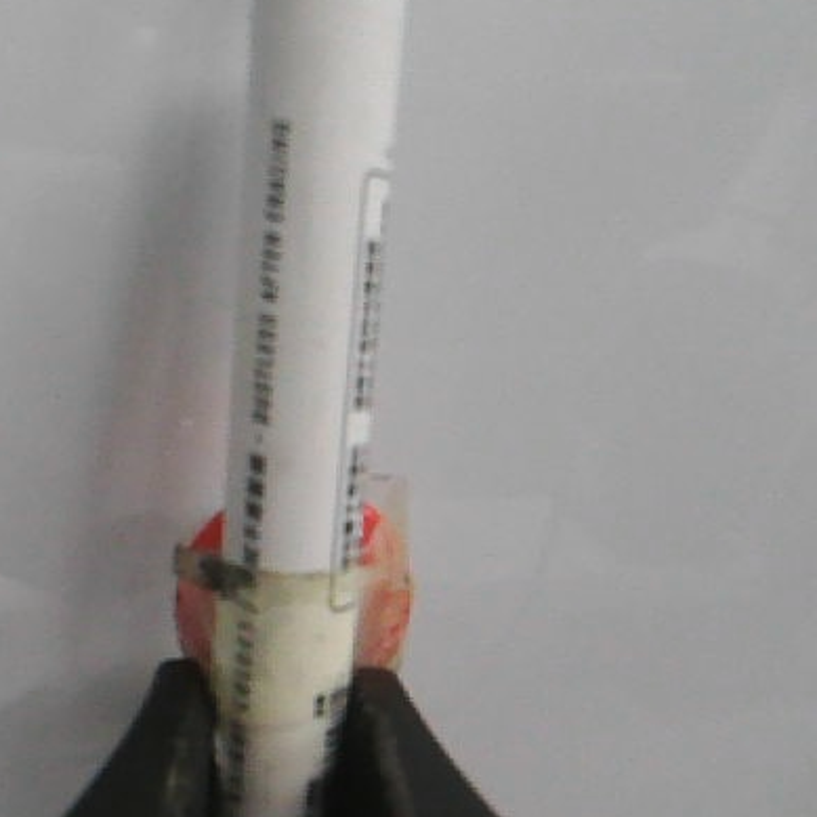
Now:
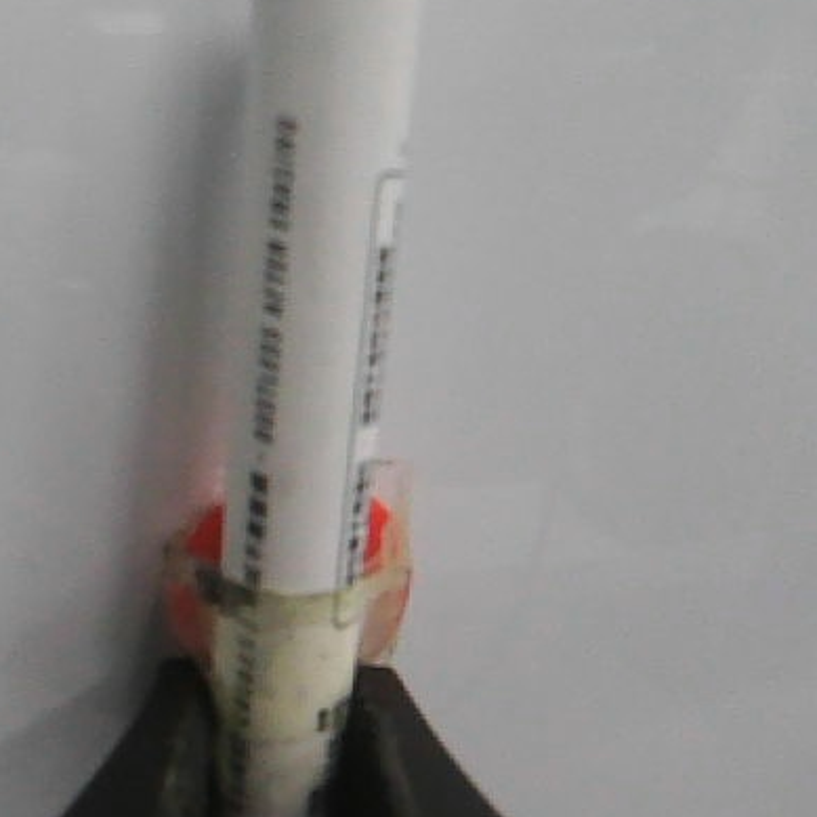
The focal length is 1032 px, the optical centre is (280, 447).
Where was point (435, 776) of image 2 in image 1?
on the gripper
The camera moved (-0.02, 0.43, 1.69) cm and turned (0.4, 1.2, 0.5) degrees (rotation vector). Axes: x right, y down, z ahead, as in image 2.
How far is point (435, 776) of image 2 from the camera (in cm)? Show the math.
Match in image 1: it moves with the camera, so can't triangulate
Depth: about 8.8 cm
